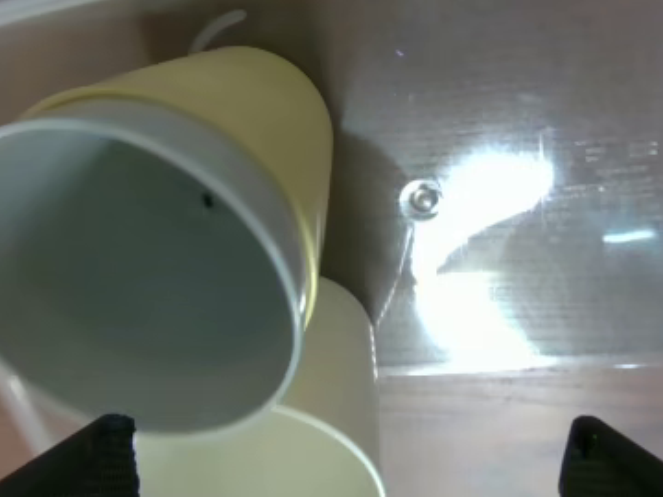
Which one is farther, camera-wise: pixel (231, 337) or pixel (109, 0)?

Pixel (109, 0)

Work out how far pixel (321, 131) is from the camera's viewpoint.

18.2 centimeters

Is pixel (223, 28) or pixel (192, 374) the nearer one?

Pixel (192, 374)

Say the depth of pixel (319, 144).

17.2 centimeters

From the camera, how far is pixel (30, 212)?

13.8 centimeters

